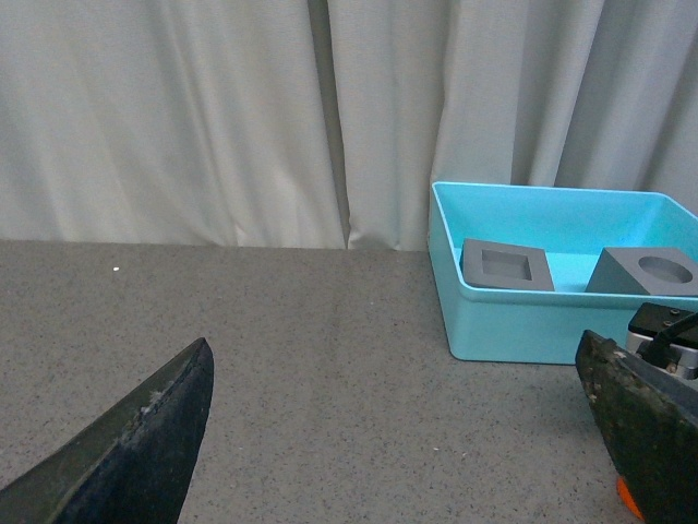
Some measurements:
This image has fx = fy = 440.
### What's the depth of pixel 280,373 in this frame? Use inches. Just the number.
17.2

### What's the camera depth reading for pixel 227,258? Use inches. Just the number.
24.1

### Guess how far pixel 256,280 is from the lens. Use inches. Just the number.
22.5

### what is distance of pixel 620,188 to the camera
Use inches. Just the number.
24.4

### Between pixel 280,373 and pixel 104,299, what's the distance? Use inches. Just the number.
10.1

### From the camera's point of view, is pixel 449,242 more than 25 inches away? (yes/no)
No

